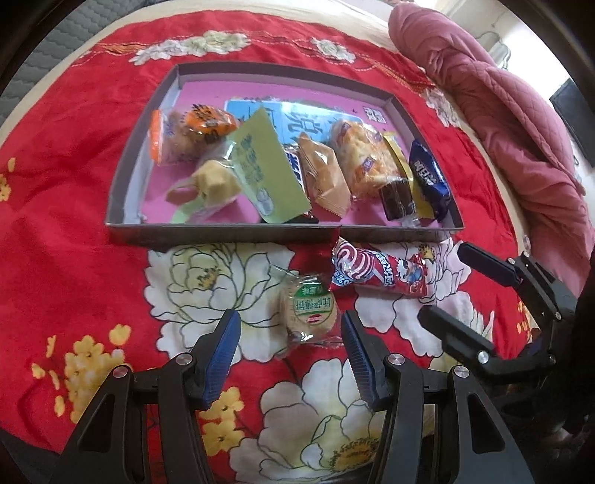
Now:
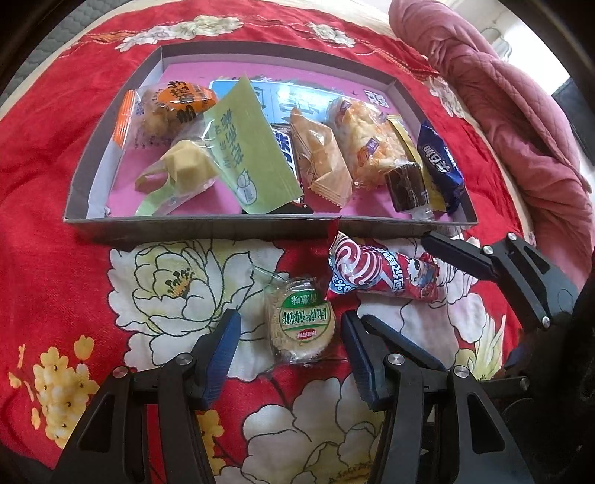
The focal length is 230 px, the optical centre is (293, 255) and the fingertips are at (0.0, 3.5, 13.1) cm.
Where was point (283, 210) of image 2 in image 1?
[295, 220]
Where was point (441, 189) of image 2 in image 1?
[430, 199]
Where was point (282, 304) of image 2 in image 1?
[295, 294]
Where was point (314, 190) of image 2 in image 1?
[319, 203]
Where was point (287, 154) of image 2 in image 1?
[296, 173]
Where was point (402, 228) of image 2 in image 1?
[394, 234]
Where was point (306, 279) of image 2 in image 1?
[313, 274]
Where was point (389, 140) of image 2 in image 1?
[383, 158]
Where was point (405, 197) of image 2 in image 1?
[395, 208]
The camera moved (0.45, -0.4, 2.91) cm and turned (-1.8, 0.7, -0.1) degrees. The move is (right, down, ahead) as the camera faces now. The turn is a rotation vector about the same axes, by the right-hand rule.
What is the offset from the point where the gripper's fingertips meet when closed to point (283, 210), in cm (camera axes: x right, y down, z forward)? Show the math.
Match in image 1: (295, 220)
Lens distortion: small
With the camera's turn undone = (295, 220) rotated by (1.8, -0.7, 0.1) degrees = (292, 213)
Parallax in x = 292 - 283 = 9 px, too small to triangulate
Depth by eye ≈ 12.1 cm
Right of the camera = (x - centre x) · depth / focal length = (283 - 293) · 12.1 / 230 = -0.5 cm
Down from the camera = (y - centre y) · depth / focal length = (210 - 255) · 12.1 / 230 = -2.4 cm
From the fingertips = (right, down, depth) - fingertips = (-0.5, -2.4, 12.1) - (0.0, 3.5, 13.1) = (-0.5, -5.9, -1.0) cm
Between the fingers? no
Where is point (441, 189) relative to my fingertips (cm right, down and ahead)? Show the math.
Match in image 1: (430, 199)
Lens distortion: too large to triangulate
Depth by eye ≈ 15.2 cm
Right of the camera ≈ 12.0 cm
Down from the camera ≈ -5.3 cm
From the fingertips = (right, down, depth) - fingertips = (12.0, -5.3, 15.2) - (0.0, 3.5, 13.1) = (12.0, -8.8, 2.1) cm
Between the fingers? no
